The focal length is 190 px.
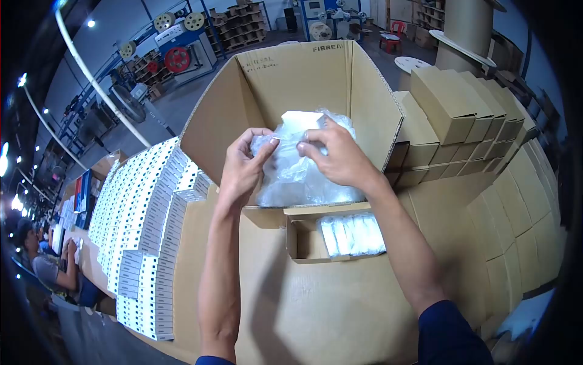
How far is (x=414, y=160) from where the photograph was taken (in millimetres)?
430

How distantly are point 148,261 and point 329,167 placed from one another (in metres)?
0.619

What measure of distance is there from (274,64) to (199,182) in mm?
446

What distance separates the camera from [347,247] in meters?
0.378

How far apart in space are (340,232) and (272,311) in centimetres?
27.7

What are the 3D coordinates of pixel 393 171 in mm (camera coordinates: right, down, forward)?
(296, -32, 459)

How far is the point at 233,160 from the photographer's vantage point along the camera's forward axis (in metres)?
0.278

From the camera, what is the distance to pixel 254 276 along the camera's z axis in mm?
464

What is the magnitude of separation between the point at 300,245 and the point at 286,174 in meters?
0.259

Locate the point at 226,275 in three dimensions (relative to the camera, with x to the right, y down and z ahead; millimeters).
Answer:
(-97, 147, 261)

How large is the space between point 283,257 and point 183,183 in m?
0.423

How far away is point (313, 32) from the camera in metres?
2.686

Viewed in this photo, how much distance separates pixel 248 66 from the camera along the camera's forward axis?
397 millimetres

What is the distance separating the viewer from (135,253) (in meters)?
0.411

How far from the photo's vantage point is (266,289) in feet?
1.448

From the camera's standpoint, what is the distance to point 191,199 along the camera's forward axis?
0.632 metres

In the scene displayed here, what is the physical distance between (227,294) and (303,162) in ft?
0.837

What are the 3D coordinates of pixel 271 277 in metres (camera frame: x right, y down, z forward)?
(-0.042, 0.253, 0.456)
